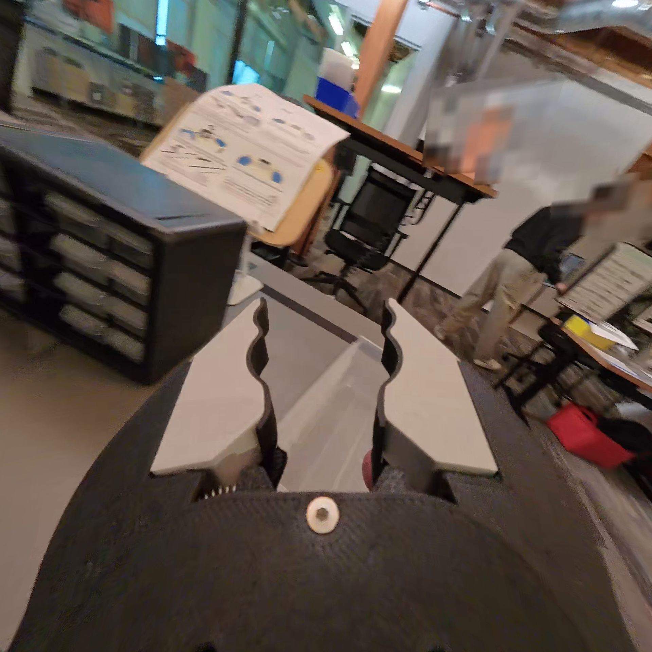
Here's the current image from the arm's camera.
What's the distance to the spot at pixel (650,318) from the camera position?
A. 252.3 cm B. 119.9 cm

A

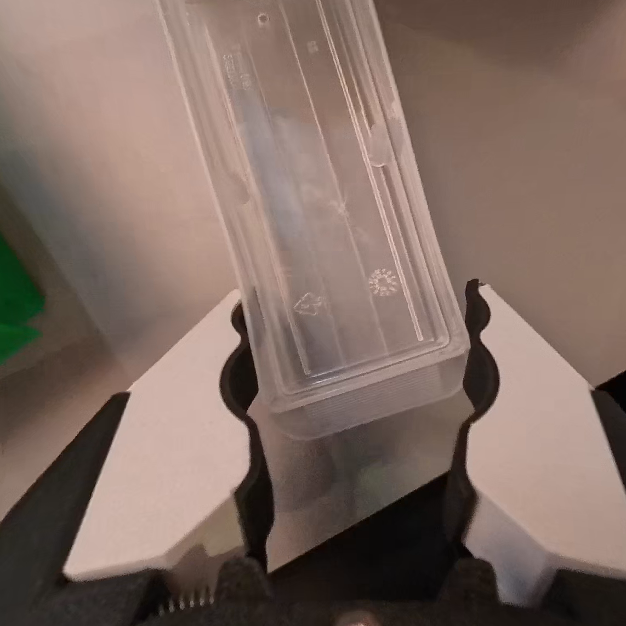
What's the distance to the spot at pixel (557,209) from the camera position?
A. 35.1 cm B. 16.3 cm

B

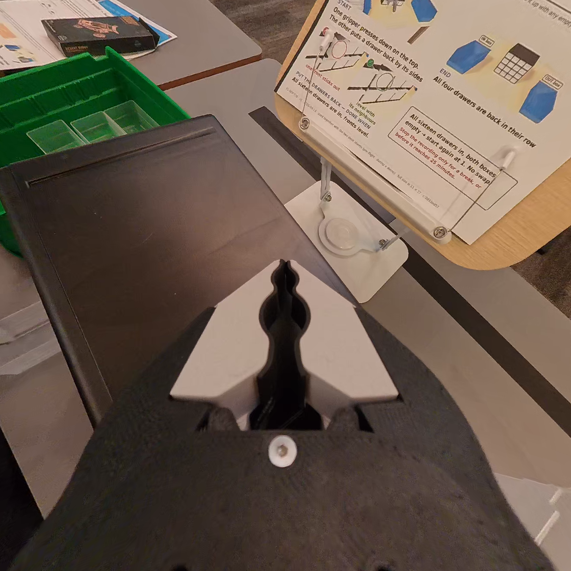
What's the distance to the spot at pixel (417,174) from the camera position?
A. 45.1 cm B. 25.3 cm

B

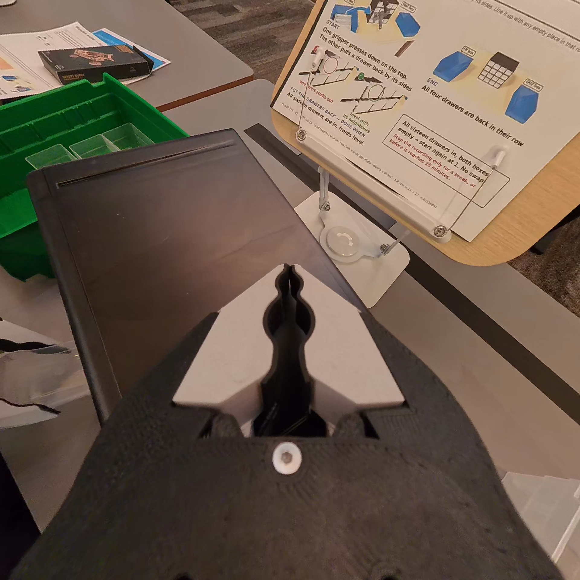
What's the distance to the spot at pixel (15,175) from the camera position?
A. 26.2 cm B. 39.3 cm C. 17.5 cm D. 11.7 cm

B

